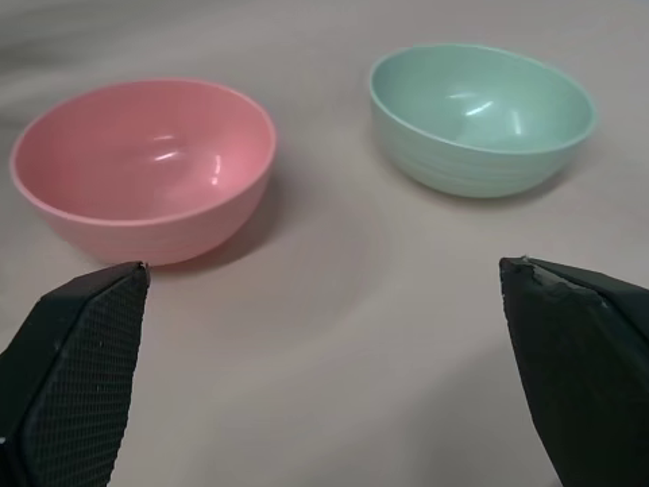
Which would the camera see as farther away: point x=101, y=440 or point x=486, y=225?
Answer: point x=486, y=225
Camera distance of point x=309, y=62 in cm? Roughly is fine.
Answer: 41 cm
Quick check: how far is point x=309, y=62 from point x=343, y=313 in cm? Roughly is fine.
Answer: 25 cm
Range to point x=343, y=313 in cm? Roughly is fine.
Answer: 24 cm
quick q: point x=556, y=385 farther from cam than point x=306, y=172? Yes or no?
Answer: no
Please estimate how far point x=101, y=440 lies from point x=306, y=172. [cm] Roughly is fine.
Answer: 25 cm
